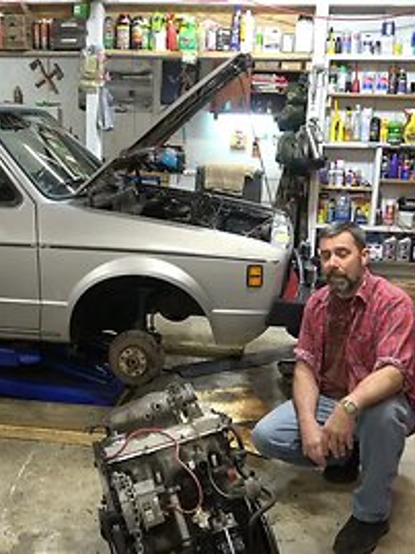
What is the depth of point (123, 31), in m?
6.57
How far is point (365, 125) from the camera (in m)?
6.54
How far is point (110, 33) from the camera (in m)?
6.62
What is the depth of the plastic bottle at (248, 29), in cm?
645.3
